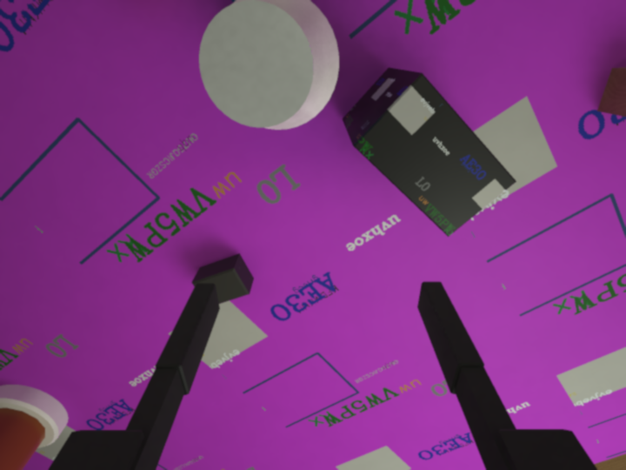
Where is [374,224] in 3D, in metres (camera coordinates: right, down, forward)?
(0.051, -0.009, 0.286)

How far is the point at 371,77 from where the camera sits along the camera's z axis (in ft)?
0.768

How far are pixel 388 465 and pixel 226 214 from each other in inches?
15.70

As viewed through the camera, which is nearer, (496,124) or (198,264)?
(496,124)

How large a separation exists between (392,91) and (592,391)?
1.370 feet

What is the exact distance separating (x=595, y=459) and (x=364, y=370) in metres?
0.348

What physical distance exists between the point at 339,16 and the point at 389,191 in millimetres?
126

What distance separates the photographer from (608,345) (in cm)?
34.8

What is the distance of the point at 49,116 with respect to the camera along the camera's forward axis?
248mm

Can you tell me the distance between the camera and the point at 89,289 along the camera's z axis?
1.050ft

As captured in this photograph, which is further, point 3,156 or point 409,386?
point 409,386

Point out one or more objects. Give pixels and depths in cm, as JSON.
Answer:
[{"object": "bottle", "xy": [269, 62], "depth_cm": 8.9}, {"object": "block", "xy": [227, 278], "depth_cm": 28.1}, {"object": "box", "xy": [425, 149], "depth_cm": 17.3}]

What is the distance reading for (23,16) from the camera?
0.720 ft

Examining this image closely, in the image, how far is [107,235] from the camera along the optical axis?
29.3 centimetres

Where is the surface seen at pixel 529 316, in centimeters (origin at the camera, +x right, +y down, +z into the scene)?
(21.0, 7.9, 33.1)

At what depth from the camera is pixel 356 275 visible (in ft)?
1.018

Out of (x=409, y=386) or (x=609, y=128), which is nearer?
(x=609, y=128)

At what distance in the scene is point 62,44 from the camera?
8.92 inches
